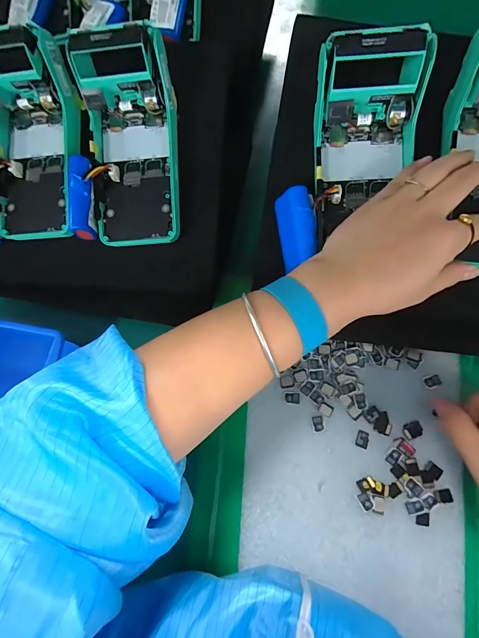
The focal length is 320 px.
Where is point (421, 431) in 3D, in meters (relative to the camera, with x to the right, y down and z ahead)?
(0.167, 0.103, 0.296)

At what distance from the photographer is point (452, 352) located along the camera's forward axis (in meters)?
0.31

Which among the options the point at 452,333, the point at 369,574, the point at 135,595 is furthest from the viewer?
the point at 452,333

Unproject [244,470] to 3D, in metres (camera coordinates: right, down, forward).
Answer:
(0.004, 0.143, 0.305)

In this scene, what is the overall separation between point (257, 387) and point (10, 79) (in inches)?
13.27

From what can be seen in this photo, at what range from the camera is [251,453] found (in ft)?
1.01

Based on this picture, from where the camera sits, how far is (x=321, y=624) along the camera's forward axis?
0.18 meters

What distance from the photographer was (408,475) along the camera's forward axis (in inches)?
11.34

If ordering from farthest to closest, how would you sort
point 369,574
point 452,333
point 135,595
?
point 452,333
point 369,574
point 135,595

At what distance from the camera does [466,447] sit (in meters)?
0.25

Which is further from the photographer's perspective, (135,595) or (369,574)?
(369,574)

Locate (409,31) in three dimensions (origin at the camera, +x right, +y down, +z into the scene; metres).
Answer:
(0.114, -0.194, 0.217)

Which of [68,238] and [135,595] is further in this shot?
[68,238]

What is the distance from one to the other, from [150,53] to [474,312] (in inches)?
14.15

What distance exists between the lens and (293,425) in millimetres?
309

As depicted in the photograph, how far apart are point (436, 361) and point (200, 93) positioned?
0.35 meters

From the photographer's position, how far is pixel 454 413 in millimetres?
269

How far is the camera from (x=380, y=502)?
283 millimetres

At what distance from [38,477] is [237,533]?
20.2 cm

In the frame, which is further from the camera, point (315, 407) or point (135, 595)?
point (315, 407)

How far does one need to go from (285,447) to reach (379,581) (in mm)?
127

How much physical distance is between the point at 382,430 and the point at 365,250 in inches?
6.92

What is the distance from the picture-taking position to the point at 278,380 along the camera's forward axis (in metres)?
0.32
